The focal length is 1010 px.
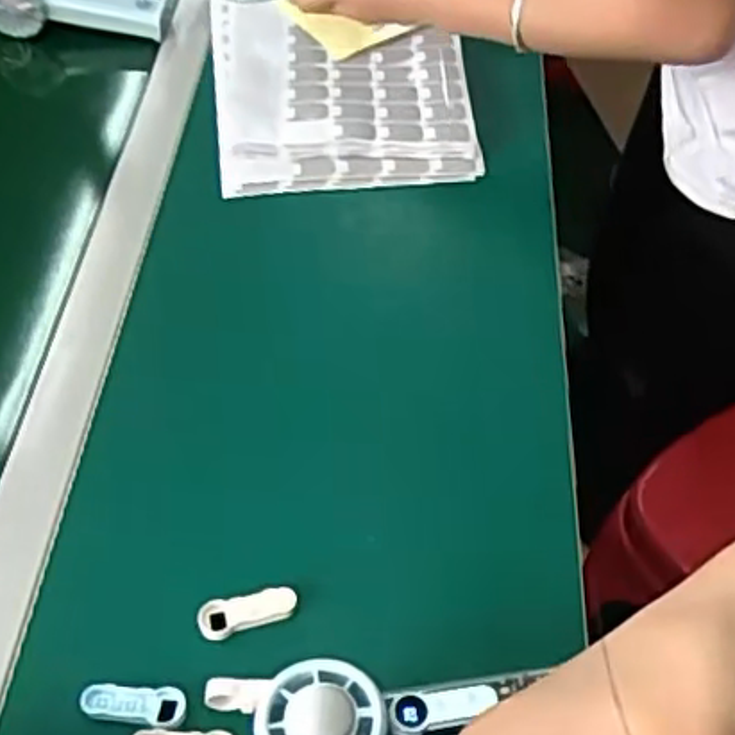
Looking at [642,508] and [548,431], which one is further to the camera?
[642,508]

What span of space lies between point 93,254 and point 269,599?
33.4 cm

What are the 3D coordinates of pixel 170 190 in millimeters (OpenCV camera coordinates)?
(-145, -132, 775)

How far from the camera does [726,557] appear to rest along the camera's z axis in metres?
0.253

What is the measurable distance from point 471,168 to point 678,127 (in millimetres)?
265

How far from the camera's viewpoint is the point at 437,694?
18.54 inches

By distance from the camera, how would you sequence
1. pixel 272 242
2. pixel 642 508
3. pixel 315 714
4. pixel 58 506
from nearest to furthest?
pixel 315 714 < pixel 58 506 < pixel 272 242 < pixel 642 508

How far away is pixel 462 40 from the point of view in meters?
0.829

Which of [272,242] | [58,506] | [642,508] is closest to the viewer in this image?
[58,506]

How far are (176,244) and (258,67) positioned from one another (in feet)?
0.639

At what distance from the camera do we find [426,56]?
0.880 meters

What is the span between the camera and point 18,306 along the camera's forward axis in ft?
5.625

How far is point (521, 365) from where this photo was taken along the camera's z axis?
839mm

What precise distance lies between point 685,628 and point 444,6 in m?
0.658

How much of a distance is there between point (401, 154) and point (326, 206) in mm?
73

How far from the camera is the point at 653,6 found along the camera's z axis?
0.705 m

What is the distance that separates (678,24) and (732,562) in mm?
555

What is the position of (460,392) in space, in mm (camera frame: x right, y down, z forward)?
(78, 21, 844)

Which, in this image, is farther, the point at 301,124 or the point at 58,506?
the point at 301,124

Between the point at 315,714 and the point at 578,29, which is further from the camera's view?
the point at 578,29

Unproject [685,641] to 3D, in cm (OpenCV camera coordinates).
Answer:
(7.3, 6.3, 22.7)

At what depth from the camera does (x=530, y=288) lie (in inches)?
32.15

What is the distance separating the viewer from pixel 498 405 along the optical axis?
33.38 inches
